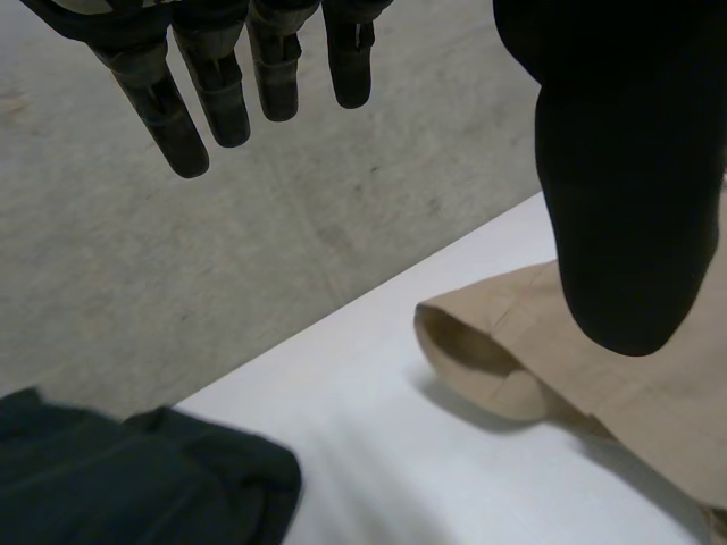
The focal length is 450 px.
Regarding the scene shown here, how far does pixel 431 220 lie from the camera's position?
2.433ft

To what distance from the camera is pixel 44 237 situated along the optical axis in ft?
1.709

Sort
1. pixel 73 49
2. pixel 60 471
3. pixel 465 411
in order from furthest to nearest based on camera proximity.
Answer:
1. pixel 73 49
2. pixel 465 411
3. pixel 60 471

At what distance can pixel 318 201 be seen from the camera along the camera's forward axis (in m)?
0.659

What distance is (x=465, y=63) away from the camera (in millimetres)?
731

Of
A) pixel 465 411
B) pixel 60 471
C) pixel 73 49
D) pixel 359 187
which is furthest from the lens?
pixel 359 187

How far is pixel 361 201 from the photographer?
0.687 meters

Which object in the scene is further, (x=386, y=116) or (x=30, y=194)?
(x=386, y=116)

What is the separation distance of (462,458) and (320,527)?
4.22 inches

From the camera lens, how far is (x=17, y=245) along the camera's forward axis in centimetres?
51.1

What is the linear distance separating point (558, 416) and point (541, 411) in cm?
1.5

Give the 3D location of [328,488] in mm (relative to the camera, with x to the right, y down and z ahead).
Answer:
(-27, 158, 330)

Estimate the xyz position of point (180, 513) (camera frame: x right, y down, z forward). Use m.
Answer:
(-0.106, 0.137, 0.254)

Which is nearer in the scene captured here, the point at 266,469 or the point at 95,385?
the point at 266,469

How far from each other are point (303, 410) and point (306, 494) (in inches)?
4.66

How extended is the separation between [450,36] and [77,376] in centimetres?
73.3

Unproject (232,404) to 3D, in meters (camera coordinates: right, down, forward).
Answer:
(-0.158, 0.154, 0.531)

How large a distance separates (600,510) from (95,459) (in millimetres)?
289

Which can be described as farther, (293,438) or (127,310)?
(127,310)

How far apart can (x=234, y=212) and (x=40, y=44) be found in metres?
0.277

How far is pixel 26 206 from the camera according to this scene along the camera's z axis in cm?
50.9

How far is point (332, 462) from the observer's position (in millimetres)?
355

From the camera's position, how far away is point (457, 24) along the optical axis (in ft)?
2.351
